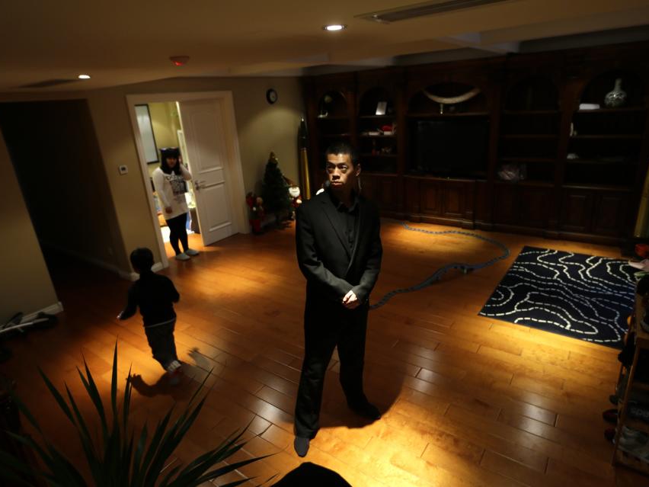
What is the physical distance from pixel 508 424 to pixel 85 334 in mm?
3741

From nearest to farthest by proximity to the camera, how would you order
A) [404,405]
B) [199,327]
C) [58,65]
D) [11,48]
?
[11,48] < [58,65] < [404,405] < [199,327]

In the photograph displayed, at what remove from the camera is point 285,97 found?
6856 millimetres

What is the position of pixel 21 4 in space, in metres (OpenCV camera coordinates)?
(-0.74, -0.58, 1.00)

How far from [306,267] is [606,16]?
171 inches

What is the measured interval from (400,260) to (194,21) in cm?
412

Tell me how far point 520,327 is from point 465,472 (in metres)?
1.73

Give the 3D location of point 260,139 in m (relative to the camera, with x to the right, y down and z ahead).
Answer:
(-1.03, -1.69, 6.53)

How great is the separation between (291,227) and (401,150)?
2231 millimetres

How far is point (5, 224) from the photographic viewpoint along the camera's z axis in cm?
394

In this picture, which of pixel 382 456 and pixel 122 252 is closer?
pixel 382 456

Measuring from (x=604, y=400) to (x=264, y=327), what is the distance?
8.90 feet

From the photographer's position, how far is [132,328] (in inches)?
154

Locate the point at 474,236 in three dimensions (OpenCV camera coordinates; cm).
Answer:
(222, -10, 585)

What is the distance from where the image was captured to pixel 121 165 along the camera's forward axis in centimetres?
467

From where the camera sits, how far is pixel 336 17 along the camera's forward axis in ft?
5.06

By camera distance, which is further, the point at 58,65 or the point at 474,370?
the point at 474,370

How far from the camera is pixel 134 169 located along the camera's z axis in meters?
4.81

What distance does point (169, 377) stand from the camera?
10.3ft

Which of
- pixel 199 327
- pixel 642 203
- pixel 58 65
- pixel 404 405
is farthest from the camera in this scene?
pixel 642 203

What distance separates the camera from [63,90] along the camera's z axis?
4041 mm

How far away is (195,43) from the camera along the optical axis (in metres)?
1.84
